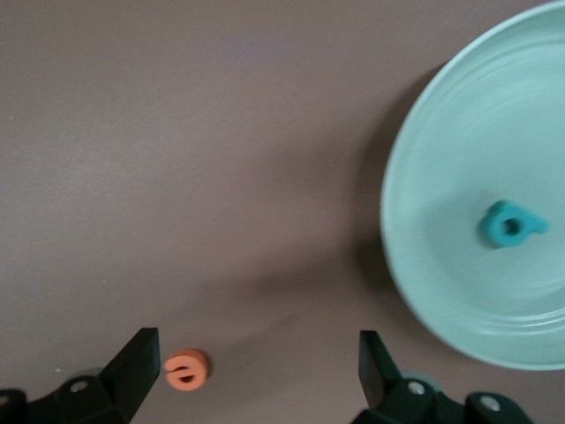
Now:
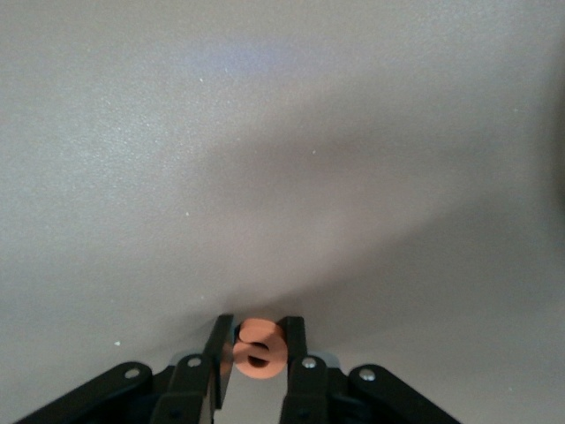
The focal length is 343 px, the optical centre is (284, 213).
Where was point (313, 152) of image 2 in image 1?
[188, 241]
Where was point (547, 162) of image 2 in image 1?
[349, 247]
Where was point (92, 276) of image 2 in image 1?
[38, 324]
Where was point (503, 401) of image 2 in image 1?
[336, 409]
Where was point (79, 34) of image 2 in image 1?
[25, 165]
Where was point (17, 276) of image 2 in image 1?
out of view
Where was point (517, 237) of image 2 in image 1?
[334, 296]
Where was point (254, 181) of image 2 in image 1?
[149, 260]
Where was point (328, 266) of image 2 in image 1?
[204, 316]
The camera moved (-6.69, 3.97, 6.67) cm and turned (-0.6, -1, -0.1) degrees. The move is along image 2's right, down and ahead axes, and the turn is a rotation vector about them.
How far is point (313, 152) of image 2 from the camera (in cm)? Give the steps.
Match in image 1: (188, 241)
Lens distortion: small
Without the rotation = (188, 241) rotated by (0.6, 1, 0.1) degrees = (194, 237)
Shift in x = 194 − 313 = -119 px
Pixels from centre = 194 − 284 = -90 px
Depth = (focal length × move right − pixels from centre × move ahead) ÷ shift = (343 × (-6.69) − (-90) × 6.67) ÷ (-119) = (-2294.67 − (-600.3)) ÷ (-119) = -1694.37 ÷ (-119) = 14.2 cm
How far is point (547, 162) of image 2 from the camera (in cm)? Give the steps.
Match in image 1: (349, 247)
Lens distortion: small
Without the rotation = (349, 247) rotated by (0.6, 1, 0.1) degrees = (355, 244)
Shift in x = 355 − 547 = -192 px
Pixels from centre = 355 − 284 = 71 px
Depth = (focal length × move right − pixels from centre × move ahead) ÷ shift = (343 × (-6.69) − 71 × 6.67) ÷ (-192) = (-2294.67 − 473.57) ÷ (-192) = -2768.24 ÷ (-192) = 14.4 cm
